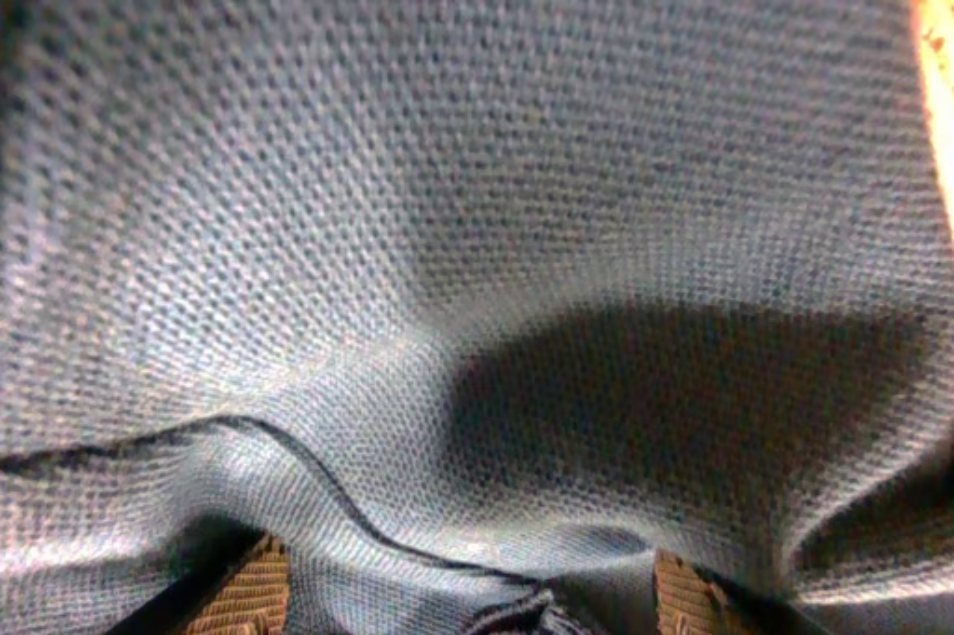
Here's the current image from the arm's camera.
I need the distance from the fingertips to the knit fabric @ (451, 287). About 5 cm
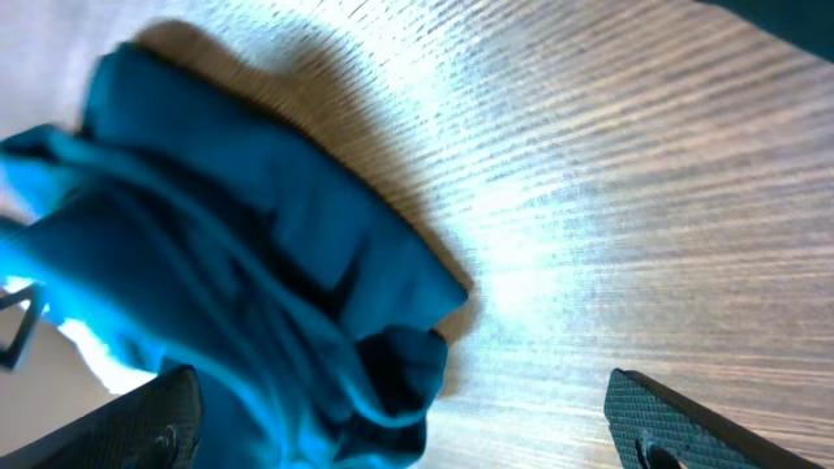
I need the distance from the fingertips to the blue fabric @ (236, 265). About 11 cm
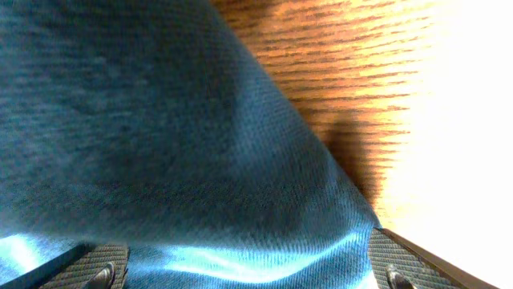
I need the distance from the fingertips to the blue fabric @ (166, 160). About 5 cm
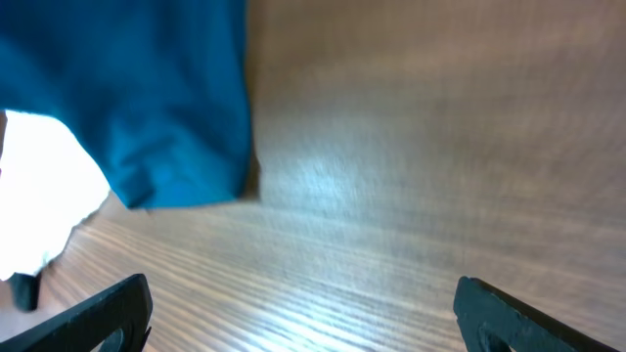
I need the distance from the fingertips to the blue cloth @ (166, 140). About 24 cm
